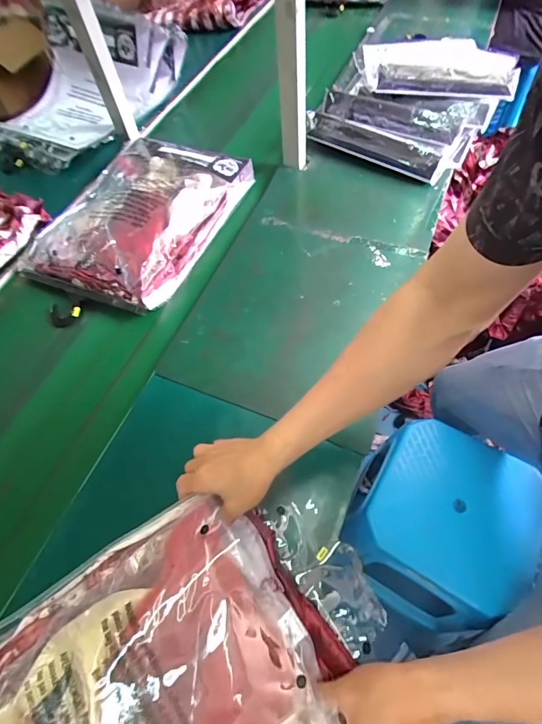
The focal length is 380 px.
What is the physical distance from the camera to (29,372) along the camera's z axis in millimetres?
661

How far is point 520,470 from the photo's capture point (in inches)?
28.59

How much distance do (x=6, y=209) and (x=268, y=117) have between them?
663 mm

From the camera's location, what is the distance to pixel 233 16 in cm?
119.6

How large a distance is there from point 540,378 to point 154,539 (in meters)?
0.587

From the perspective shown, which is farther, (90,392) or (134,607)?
(90,392)

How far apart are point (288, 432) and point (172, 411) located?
0.813 ft

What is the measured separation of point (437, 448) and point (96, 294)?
28.31 inches

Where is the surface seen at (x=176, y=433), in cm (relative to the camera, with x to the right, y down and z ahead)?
(-14.3, 10.9, 57.3)

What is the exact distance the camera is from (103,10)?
0.923m

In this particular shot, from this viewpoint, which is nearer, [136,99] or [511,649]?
[511,649]

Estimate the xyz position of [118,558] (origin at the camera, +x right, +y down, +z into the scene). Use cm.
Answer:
(-16.9, 21.7, 41.6)

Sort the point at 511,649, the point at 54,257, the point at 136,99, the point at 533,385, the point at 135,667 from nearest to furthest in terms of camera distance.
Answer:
the point at 511,649, the point at 135,667, the point at 533,385, the point at 54,257, the point at 136,99

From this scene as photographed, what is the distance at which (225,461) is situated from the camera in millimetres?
420

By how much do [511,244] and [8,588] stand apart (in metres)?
0.641

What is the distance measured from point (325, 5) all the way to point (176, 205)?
1072 millimetres

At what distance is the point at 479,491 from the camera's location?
725 mm

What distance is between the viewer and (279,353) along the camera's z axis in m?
0.601

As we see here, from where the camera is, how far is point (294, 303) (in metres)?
0.651

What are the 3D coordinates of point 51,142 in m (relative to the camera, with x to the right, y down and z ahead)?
(-0.516, -0.515, 0.886)

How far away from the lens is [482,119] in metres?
0.795

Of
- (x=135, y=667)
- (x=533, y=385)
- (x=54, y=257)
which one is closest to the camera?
(x=135, y=667)

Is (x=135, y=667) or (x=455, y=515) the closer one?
(x=135, y=667)
